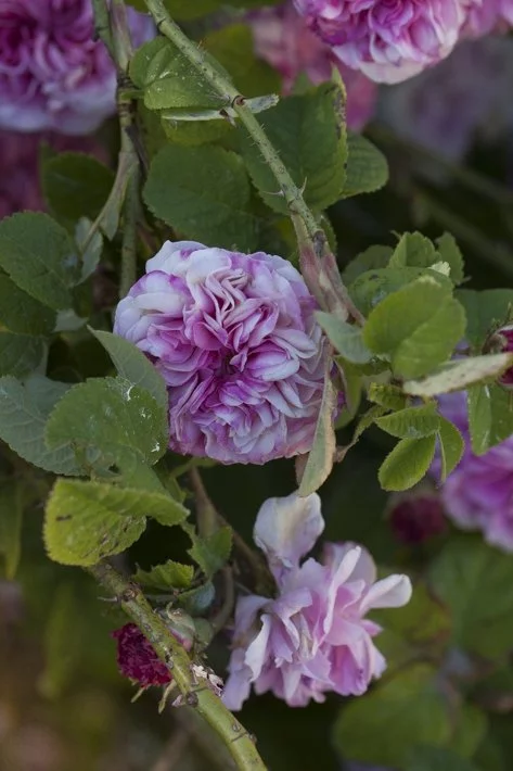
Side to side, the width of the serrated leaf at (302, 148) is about 3.6 cm.
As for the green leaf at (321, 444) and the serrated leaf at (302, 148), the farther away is the serrated leaf.
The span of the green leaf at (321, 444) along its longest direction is 3.4 cm.
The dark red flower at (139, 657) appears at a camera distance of 47.6 cm.
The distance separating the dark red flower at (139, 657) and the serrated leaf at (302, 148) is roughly 17.6 cm.
